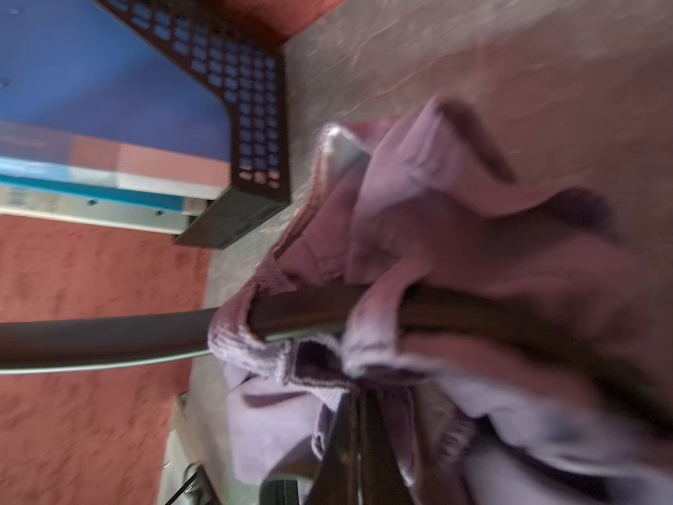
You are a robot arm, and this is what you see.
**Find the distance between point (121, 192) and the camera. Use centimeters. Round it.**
It's roughly 46 centimeters from the lens.

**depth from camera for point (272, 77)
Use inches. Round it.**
Its depth is about 18 inches.

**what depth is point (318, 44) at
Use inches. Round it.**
Looks like 16 inches.

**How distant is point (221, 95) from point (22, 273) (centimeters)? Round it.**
It's about 47 centimeters.

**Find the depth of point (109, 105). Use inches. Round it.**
Roughly 14 inches from the viewpoint.

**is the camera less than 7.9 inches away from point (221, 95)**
no

